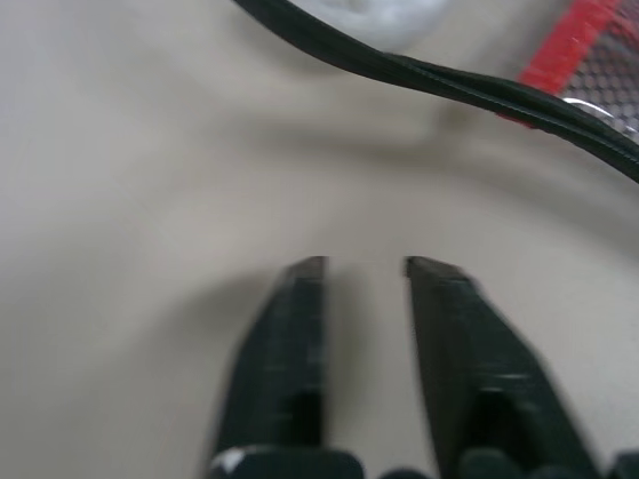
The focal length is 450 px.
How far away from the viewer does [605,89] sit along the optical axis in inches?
5.43

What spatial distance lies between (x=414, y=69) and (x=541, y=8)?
8.9cm

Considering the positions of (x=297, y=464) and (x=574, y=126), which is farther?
(x=574, y=126)

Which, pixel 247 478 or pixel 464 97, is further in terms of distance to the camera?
pixel 464 97

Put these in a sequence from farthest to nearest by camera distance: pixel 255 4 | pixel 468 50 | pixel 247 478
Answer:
pixel 468 50, pixel 255 4, pixel 247 478

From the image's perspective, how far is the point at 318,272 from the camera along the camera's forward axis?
0.084 meters

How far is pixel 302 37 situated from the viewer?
0.110 meters

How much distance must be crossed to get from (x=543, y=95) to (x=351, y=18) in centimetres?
5.6

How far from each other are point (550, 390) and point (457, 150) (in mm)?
86

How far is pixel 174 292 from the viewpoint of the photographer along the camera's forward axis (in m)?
0.109

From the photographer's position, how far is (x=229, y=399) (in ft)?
0.213

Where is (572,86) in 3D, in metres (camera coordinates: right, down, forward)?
(0.080, -0.049, 0.139)

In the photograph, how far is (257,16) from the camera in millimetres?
113

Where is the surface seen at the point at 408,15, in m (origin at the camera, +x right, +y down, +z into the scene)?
(0.026, -0.064, 0.127)

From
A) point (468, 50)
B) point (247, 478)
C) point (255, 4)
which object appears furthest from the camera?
point (468, 50)

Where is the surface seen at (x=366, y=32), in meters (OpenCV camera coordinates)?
(0.013, -0.059, 0.127)

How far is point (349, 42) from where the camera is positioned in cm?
10.8

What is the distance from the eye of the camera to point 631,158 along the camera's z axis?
11.6cm

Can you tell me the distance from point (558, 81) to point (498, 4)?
0.067 meters

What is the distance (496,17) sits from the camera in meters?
0.163

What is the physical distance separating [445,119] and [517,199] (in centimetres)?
3.3

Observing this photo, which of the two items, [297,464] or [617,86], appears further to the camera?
[617,86]

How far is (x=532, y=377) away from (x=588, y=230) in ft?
0.257
